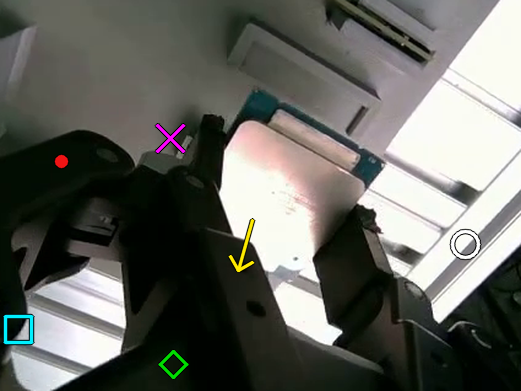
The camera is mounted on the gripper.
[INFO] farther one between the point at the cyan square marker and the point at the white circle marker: point at the white circle marker
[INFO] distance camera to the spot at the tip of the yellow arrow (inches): 3
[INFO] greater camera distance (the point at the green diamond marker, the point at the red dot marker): point at the red dot marker
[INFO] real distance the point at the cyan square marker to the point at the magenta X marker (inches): 6
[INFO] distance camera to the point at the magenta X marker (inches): 8
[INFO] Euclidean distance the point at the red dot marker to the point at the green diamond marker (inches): 2
